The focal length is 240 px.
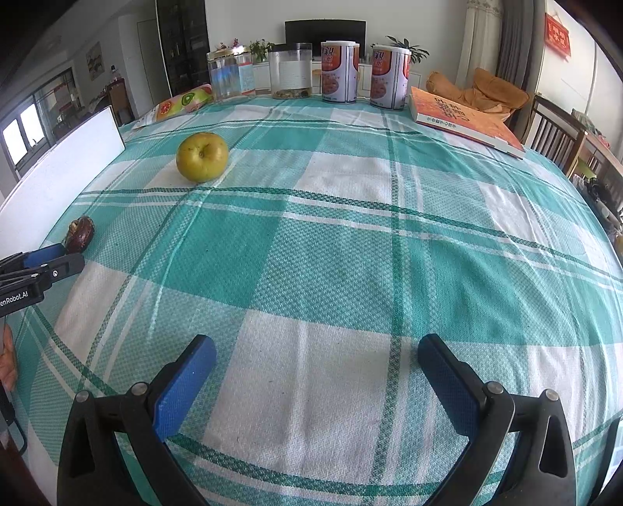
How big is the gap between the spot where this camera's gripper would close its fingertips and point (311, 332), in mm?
15

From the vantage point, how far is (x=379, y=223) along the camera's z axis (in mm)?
159

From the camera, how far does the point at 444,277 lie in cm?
13.2

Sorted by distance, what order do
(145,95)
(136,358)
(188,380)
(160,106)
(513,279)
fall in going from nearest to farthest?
(188,380) < (136,358) < (513,279) < (160,106) < (145,95)

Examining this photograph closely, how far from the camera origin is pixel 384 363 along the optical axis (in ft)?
0.34

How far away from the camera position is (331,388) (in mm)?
98

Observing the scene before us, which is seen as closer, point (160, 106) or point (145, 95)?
point (160, 106)

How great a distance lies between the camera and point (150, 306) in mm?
121

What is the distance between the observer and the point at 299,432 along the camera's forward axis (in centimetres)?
8.5

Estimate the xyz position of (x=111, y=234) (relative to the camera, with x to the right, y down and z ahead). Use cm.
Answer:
(-18.9, -3.1, 16.3)

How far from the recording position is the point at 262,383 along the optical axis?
9.9cm

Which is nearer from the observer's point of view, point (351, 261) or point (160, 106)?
point (351, 261)

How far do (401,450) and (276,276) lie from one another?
0.11 meters

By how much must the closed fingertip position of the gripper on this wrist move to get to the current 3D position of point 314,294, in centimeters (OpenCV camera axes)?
(-0.1, -2.2, -0.2)

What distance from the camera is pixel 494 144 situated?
10.25 inches

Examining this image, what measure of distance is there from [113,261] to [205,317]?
0.11m

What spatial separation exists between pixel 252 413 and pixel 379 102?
443 mm

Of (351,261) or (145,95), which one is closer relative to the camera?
(351,261)

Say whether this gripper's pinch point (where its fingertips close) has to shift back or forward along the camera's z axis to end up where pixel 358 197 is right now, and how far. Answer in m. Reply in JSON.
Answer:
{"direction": "forward", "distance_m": 0.045}

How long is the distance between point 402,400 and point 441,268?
0.274 feet

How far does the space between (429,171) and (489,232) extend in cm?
8.6

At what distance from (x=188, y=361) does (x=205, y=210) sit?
12.6 cm

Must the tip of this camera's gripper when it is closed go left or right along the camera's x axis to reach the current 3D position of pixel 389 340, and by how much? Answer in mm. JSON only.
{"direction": "right", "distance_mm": 36}

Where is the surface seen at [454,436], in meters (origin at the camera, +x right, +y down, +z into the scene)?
(0.067, 0.080, 0.078)

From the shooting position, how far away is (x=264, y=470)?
73 millimetres

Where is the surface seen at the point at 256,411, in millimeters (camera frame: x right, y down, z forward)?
(-26, 64, 91)

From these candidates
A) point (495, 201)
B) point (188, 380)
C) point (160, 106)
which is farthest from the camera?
point (160, 106)
